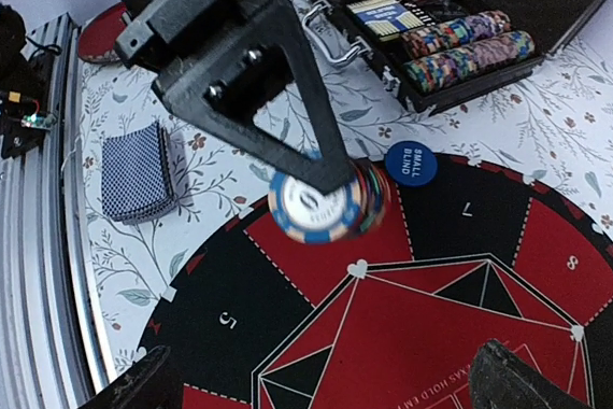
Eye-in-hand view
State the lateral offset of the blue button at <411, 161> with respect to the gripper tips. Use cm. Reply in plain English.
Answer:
The side-to-side move that centers the gripper on the blue button at <411, 161> is 8.2 cm to the right.
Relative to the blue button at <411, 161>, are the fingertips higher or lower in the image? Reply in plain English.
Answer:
In the image, the fingertips appear lower than the blue button at <411, 161>.
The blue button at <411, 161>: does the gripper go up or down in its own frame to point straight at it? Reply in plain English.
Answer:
For pointing at the blue button at <411, 161>, the required vertical shift in the gripper's frame is down.
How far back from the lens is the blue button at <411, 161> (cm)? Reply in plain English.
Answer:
The distance from the camera to the blue button at <411, 161> is 32.7 cm.
